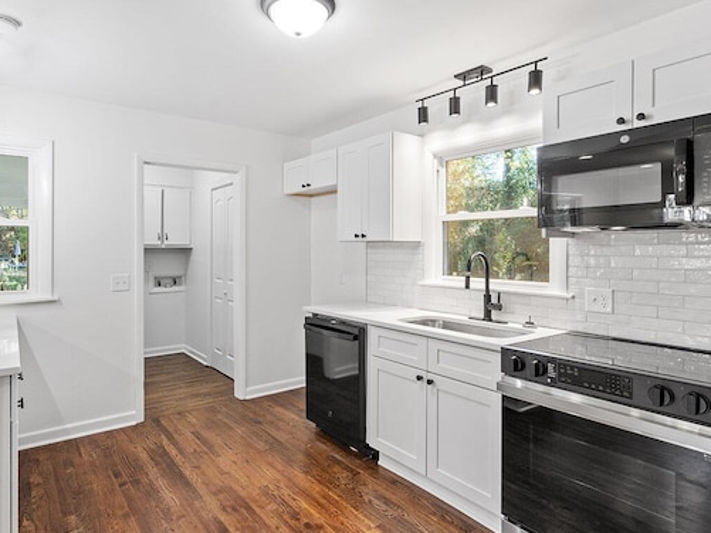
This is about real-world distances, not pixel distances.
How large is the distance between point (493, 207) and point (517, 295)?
0.63 m

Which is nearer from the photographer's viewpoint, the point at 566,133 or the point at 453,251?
the point at 566,133

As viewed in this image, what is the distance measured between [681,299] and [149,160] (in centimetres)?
361

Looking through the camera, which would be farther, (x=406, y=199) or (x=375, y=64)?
(x=406, y=199)

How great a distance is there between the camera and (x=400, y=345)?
9.10ft

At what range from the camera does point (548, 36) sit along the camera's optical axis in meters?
2.45

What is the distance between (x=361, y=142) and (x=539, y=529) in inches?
103

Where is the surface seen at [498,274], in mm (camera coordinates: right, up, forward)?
(932, -51, 3079)

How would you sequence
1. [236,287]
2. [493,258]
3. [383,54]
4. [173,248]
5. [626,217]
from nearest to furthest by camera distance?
[626,217]
[383,54]
[493,258]
[236,287]
[173,248]

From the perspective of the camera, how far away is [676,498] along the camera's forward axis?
5.36 ft

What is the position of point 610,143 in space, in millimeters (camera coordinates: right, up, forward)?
(1122, 542, 2109)

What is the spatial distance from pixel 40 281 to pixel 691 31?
4072 mm

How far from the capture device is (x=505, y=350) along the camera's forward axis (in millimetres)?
2153

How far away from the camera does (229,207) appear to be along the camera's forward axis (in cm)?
482

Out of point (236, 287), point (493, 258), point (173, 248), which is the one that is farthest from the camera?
point (173, 248)

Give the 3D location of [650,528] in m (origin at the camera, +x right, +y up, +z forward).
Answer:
(1.04, -0.92, 1.69)

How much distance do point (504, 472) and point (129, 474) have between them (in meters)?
2.19

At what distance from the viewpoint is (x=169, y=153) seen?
3699 millimetres

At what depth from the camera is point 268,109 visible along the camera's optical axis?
3.59m

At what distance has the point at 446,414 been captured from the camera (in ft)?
8.20

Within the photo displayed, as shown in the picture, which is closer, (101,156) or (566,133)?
(566,133)

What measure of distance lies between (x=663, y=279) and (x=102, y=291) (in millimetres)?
3573

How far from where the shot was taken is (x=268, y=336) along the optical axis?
4327 mm
